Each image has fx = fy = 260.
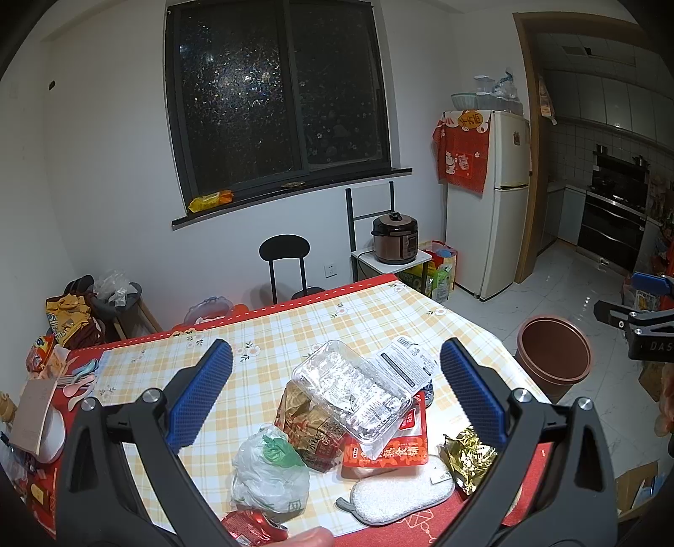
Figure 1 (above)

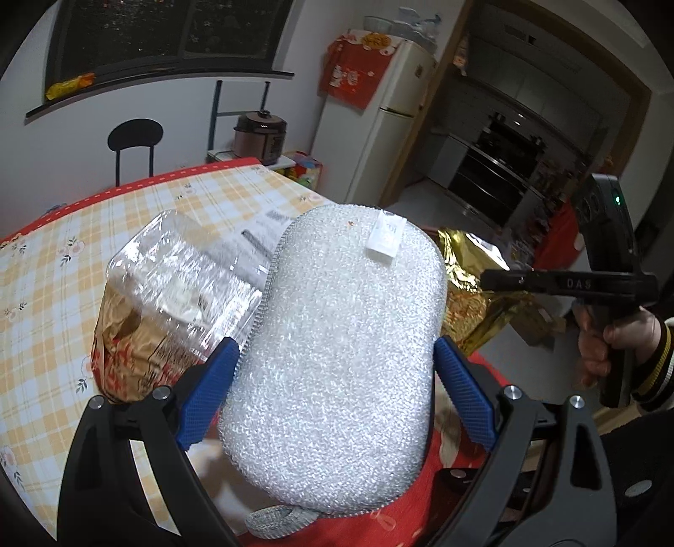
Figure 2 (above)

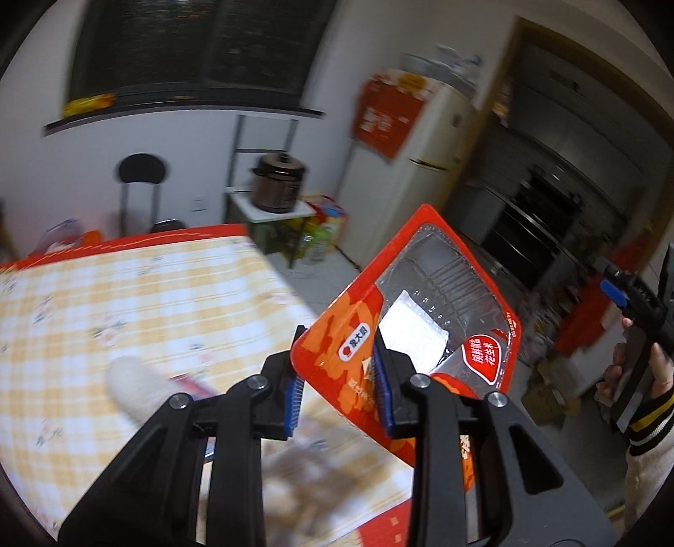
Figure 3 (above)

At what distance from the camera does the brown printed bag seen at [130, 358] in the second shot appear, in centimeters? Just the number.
15.7
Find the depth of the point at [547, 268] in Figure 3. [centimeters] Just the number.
232.5
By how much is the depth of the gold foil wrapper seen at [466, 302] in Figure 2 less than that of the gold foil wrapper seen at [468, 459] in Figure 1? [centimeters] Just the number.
6.5
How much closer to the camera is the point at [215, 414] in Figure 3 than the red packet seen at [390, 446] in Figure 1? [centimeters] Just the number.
25.3
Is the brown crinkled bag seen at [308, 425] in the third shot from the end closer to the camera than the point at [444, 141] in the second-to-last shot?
yep
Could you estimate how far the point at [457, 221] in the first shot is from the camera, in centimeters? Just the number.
177.4
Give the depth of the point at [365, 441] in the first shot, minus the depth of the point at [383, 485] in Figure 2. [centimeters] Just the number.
26.2
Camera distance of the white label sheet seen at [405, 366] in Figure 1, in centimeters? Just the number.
41.4
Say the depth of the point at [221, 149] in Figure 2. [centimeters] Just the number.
131.0
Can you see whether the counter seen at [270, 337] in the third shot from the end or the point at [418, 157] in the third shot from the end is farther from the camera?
point at [418, 157] in the third shot from the end
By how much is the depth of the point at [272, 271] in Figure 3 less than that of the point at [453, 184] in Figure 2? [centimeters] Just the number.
255.5
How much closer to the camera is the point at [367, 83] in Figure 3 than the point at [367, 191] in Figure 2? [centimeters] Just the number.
50.7
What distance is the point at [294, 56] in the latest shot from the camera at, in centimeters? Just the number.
113.4
